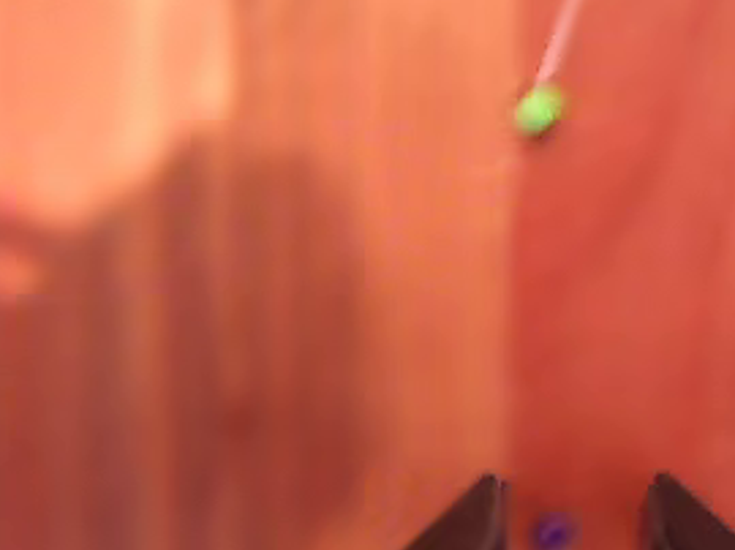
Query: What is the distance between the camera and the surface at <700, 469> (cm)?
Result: Approximately 13.2 cm.
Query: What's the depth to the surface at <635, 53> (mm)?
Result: Looks like 125 mm.
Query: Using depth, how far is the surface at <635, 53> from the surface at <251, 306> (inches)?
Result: Roughly 1.9 in in a straight line.
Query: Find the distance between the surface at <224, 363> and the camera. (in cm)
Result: Roughly 13.4 cm from the viewpoint.
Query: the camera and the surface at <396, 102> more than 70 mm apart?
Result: yes
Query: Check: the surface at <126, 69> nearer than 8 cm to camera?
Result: no
